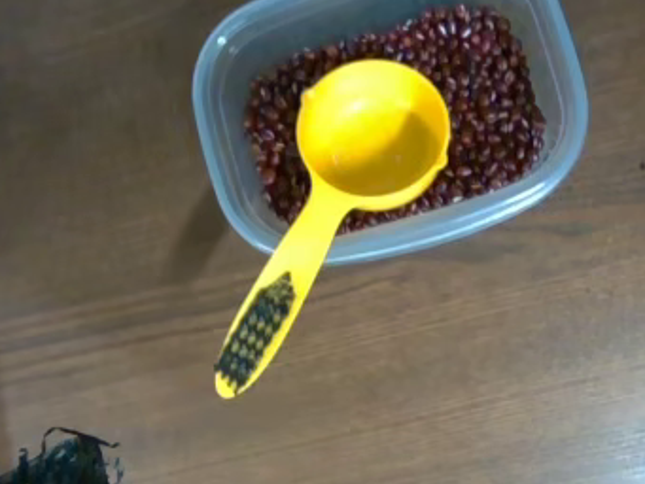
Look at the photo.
Prompt: Does pixel (16, 458) lie farther from the camera than pixel (420, 180)? Yes or no?
Response: Yes

Prompt: Does pixel (224, 452) lie farther from the camera than pixel (473, 48)? Yes or no?
Response: Yes

